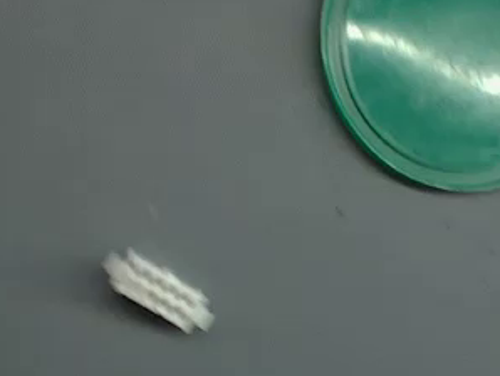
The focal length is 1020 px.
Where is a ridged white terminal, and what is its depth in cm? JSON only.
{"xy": [158, 292], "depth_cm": 27.6}
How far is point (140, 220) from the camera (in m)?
0.294
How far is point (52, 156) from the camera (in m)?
0.291
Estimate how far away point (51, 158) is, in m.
0.291
